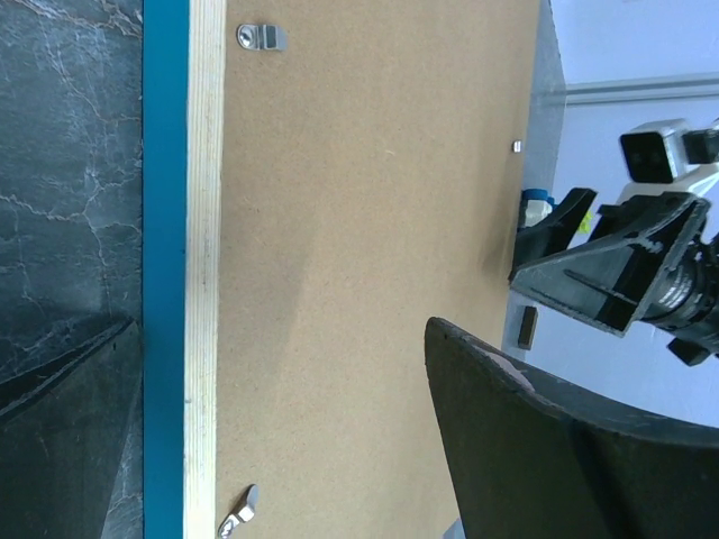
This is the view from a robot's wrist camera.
### sideways move needed to align with the small metal clip located at x=258, y=36?
0.8 cm to the left, more or less.

### What's the along-axis gap between the gripper tips and the small metal clip located at x=258, y=36?
Still 8.7 cm.

